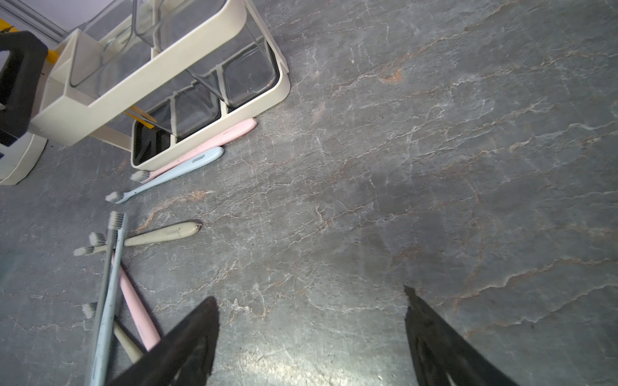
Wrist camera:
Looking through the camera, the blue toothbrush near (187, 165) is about 26.1 centimetres away.
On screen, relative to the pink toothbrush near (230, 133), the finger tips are lower.
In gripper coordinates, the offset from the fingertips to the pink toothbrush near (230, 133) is 9.4 centimetres left, 2.8 centimetres up and 18.6 centimetres forward.
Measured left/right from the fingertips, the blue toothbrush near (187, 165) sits 15.1 centimetres left.
